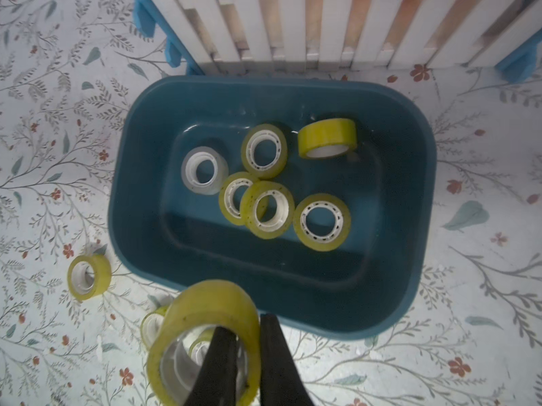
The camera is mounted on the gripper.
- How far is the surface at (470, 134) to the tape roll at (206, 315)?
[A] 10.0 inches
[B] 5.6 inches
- A
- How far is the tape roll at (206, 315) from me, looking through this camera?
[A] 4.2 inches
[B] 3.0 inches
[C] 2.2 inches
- B
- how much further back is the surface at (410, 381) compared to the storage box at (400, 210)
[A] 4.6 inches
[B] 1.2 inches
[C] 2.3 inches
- B
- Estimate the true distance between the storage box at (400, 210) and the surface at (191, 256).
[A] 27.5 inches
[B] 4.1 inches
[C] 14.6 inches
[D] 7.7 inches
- D
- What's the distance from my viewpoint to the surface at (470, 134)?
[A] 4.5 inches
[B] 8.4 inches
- B
